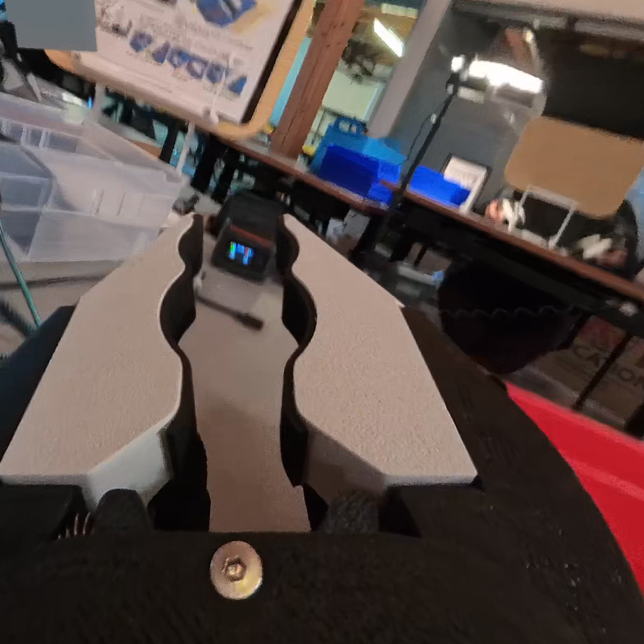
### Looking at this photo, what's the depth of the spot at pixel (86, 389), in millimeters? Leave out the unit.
73

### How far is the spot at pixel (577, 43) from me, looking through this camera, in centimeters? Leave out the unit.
353.5

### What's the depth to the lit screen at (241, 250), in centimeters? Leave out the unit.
54.0

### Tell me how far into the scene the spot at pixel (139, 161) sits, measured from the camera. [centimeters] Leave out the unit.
45.3

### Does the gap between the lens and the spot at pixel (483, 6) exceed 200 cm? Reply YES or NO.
YES.

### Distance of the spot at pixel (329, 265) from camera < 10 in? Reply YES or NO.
YES.

